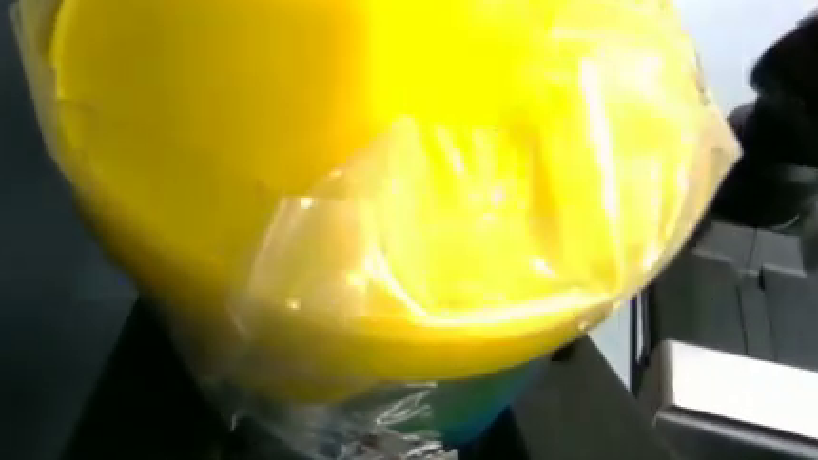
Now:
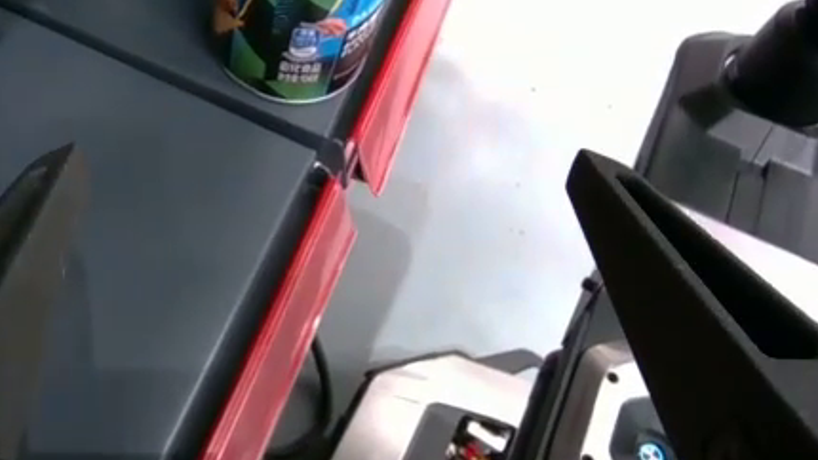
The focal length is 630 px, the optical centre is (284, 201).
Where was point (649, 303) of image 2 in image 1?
on the gripper
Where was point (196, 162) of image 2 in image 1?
out of view
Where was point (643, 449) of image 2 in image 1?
out of view
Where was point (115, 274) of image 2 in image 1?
out of view
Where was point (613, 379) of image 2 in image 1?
out of view
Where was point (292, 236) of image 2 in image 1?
out of view
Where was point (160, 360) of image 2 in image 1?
out of view
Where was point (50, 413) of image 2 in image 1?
out of view
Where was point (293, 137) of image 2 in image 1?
out of view
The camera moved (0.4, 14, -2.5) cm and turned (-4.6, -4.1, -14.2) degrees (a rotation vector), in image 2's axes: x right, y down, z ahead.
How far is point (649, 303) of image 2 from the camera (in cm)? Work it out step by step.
Same point in image 1: it moves with the camera, so can't triangulate
Depth by eye ≈ 10.2 cm
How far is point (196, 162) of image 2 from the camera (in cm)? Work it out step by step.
Same point in image 1: out of view, so can't triangulate
Depth by eye ≈ 24.1 cm
